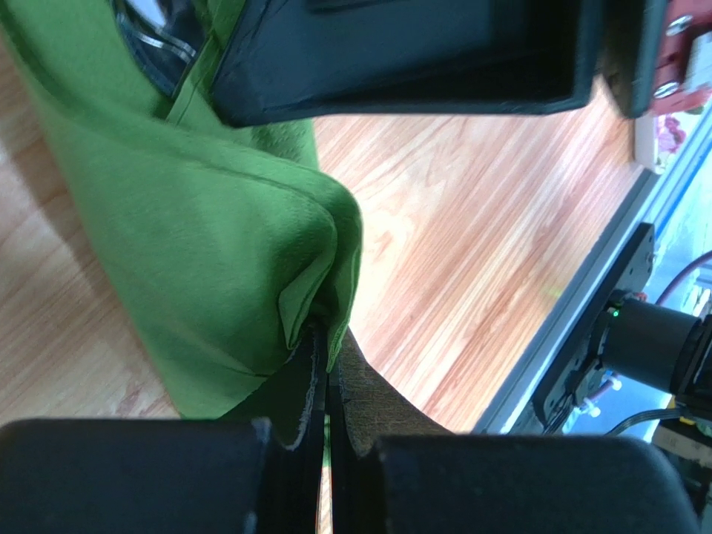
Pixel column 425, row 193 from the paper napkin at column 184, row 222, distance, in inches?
4.8

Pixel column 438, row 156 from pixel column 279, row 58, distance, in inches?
4.4

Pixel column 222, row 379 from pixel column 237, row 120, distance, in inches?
2.6

